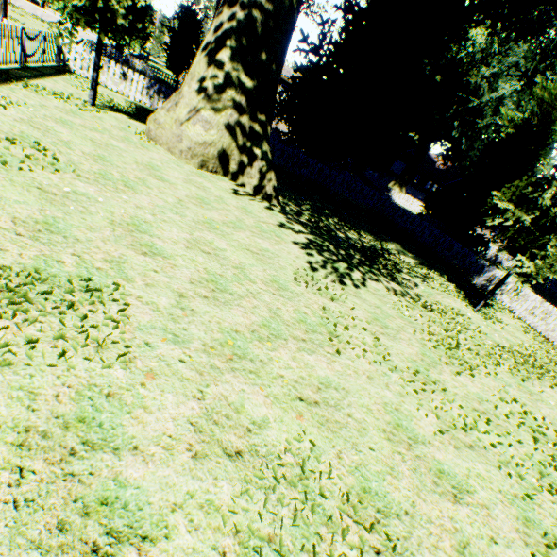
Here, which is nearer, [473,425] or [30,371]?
[30,371]

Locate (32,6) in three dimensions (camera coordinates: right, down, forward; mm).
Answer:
(-23903, -26434, 29886)

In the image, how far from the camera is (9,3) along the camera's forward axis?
28316 mm

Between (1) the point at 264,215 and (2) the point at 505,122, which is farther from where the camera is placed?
(2) the point at 505,122

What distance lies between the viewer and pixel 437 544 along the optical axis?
312 cm

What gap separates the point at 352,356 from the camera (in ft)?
17.6

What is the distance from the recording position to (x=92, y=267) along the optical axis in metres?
4.28

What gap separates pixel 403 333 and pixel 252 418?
500 centimetres

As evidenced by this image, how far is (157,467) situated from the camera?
2.57 meters

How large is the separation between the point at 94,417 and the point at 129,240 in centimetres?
334

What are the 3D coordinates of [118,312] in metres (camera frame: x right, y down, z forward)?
(-2.01, 0.44, 3.78)

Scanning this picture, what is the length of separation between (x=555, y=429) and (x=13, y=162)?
12335mm

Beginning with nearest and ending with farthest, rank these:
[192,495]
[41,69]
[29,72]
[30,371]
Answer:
[192,495], [30,371], [29,72], [41,69]

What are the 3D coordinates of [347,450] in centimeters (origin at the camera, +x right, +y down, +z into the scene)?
(84, 208, 361)

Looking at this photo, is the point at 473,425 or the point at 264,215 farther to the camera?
the point at 264,215

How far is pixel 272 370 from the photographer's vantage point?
4.17 meters

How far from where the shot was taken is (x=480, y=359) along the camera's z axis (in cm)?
786

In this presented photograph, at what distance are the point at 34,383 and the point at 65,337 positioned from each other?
1.94 ft

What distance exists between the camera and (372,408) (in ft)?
14.6

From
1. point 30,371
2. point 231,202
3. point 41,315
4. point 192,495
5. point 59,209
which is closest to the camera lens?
point 192,495

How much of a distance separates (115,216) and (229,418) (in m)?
4.42

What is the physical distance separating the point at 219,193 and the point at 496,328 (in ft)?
36.6

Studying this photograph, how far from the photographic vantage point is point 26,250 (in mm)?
3988
